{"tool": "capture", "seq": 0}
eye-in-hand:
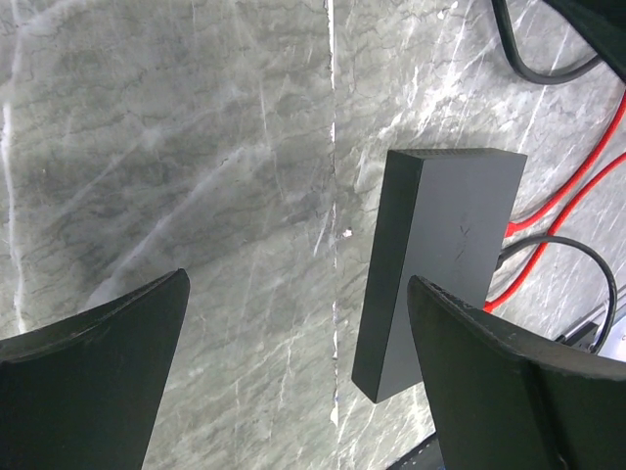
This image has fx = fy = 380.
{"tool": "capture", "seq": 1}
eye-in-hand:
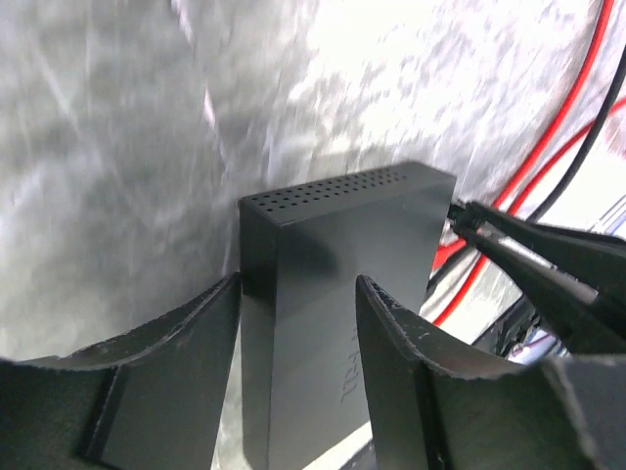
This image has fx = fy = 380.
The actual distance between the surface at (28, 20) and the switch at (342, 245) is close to eleven centimetres.
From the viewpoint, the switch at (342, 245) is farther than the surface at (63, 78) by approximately six centimetres.
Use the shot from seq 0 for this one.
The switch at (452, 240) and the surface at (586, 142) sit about twenty-one centimetres from each other.
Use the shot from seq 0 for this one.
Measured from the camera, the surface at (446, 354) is eleven centimetres away.
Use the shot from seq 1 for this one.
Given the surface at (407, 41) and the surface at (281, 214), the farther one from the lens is the surface at (407, 41).
